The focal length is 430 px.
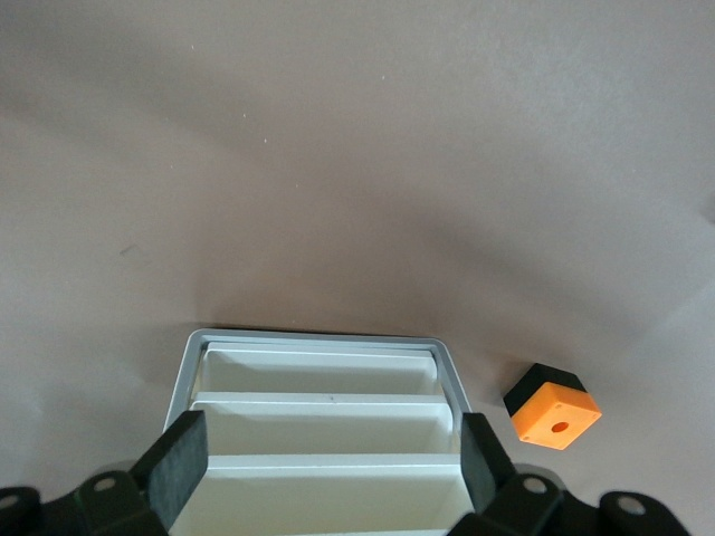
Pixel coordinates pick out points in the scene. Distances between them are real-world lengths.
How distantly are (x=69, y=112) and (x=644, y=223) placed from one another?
54.0 centimetres

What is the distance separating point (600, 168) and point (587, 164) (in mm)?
14

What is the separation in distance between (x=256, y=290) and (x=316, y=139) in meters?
0.172

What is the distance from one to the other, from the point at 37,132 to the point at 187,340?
24.2cm

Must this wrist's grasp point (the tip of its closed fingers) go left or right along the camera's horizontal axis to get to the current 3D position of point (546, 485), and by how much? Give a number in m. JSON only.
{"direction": "right", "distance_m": 0.055}

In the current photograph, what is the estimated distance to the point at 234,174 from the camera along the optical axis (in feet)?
1.247

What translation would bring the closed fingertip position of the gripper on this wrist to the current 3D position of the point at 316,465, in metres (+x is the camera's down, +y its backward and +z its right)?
(0.100, -0.200, -0.027)

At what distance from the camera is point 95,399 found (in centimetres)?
52.3

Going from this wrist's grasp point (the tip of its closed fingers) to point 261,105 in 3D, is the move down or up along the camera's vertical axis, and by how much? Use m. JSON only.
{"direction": "up", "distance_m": 0.198}

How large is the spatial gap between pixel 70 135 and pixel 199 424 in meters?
0.321

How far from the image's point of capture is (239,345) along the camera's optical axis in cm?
46.1

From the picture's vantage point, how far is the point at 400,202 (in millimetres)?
409

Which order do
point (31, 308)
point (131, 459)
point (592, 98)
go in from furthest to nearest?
point (131, 459) > point (31, 308) > point (592, 98)

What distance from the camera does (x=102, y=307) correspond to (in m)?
0.448

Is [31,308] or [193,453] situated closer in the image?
[193,453]

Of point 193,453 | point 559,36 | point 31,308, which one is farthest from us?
point 31,308

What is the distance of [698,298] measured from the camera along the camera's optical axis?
0.510m

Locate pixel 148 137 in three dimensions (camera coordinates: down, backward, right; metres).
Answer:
(-0.112, -0.356, -0.177)

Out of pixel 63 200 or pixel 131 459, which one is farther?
pixel 131 459

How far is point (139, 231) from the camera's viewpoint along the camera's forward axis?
404 mm

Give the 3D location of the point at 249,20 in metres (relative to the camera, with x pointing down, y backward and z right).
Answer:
(-0.185, -0.315, -0.082)

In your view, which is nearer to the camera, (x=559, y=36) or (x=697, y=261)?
(x=559, y=36)

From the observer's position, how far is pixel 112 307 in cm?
45.0

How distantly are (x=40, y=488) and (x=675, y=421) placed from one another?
93.6cm

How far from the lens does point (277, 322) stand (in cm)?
47.9

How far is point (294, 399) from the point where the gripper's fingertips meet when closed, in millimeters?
266

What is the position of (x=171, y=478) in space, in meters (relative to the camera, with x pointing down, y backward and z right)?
(0.059, -0.122, -0.054)
